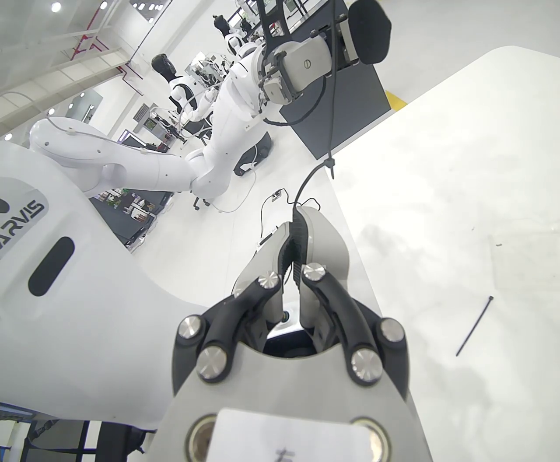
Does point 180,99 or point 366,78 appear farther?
point 180,99

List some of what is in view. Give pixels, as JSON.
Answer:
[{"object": "zip tie", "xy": [307, 179]}]

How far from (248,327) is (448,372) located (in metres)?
0.343

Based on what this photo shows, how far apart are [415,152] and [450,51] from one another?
1961 millimetres

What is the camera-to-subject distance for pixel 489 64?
503 mm

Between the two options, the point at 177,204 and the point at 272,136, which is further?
the point at 177,204

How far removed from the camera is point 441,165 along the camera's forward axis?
44.3 cm

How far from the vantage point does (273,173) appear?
2.294 meters

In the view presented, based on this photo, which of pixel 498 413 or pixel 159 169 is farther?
pixel 159 169

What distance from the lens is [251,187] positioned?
7.953 ft

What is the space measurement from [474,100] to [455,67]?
157.3 cm

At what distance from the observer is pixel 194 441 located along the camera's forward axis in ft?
0.147

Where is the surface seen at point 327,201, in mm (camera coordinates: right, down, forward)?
(311, -157, 1603)

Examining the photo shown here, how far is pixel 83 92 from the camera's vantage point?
4.369m

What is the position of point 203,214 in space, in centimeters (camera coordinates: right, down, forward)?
(-114.8, -10.4, 285.9)

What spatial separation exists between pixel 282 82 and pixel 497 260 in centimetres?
39.1

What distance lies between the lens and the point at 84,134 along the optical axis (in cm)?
32.4

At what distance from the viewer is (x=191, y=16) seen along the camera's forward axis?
4373mm
